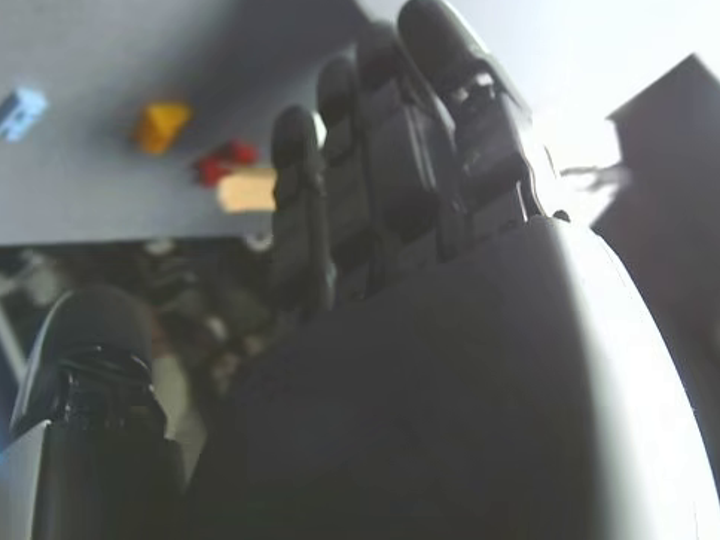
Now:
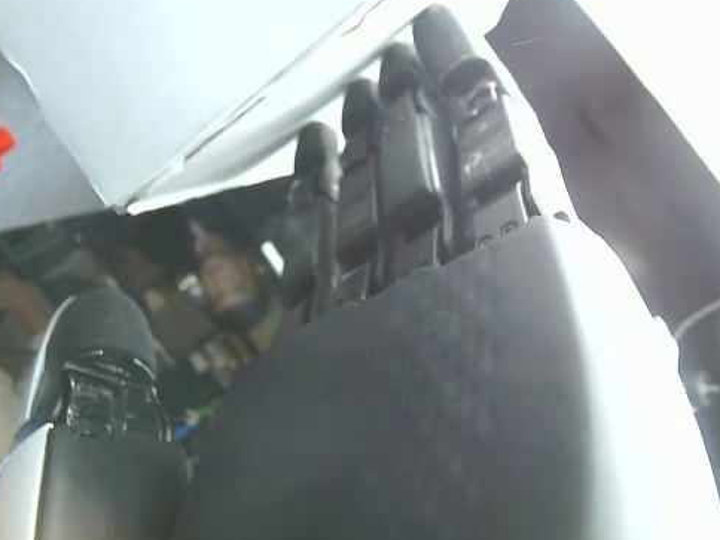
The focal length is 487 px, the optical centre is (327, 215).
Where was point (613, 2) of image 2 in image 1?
out of view
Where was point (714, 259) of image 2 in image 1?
out of view
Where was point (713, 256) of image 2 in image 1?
out of view
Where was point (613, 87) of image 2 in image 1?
out of view
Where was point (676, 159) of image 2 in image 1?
out of view
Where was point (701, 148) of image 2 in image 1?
out of view
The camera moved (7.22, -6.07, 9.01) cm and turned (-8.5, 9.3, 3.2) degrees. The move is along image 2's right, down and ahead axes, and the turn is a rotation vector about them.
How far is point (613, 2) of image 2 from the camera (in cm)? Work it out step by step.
Match in image 1: out of view, so can't triangulate
Depth: about 40.4 cm
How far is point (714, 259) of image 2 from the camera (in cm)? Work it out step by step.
Match in image 1: out of view, so can't triangulate
Depth: about 44.4 cm
